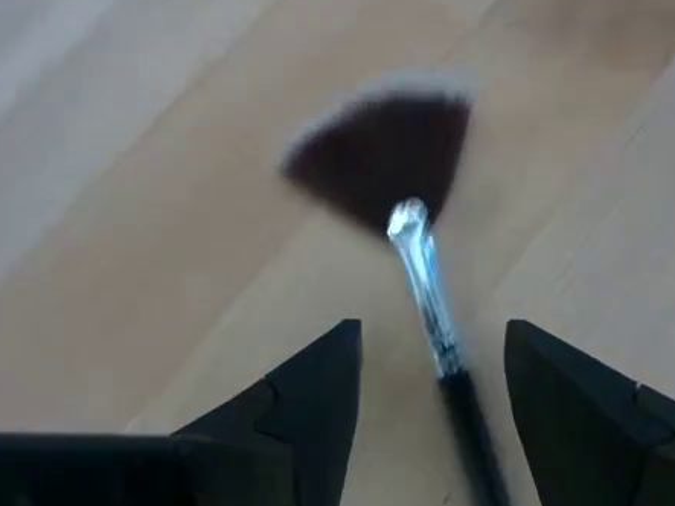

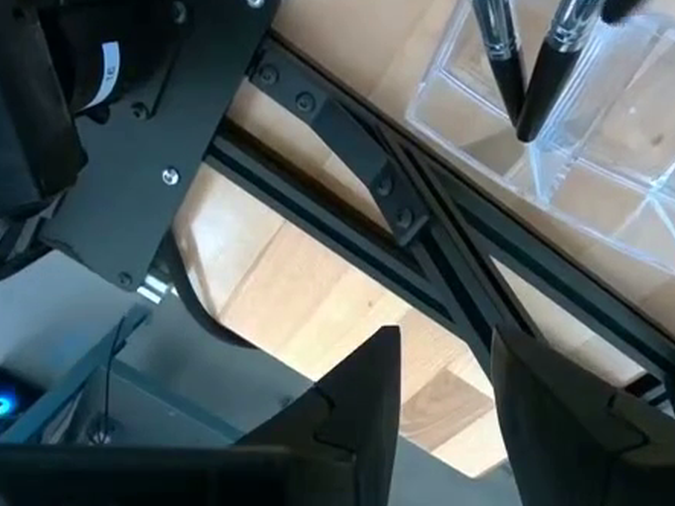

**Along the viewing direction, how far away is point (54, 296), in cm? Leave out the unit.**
161.7

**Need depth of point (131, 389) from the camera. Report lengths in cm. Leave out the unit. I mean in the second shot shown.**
144.6

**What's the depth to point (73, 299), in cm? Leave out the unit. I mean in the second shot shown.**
159.7

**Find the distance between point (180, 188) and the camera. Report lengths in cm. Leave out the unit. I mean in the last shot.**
26.4

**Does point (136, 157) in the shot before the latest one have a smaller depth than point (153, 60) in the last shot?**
yes

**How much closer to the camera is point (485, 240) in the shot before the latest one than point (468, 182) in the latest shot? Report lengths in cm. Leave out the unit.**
14.1

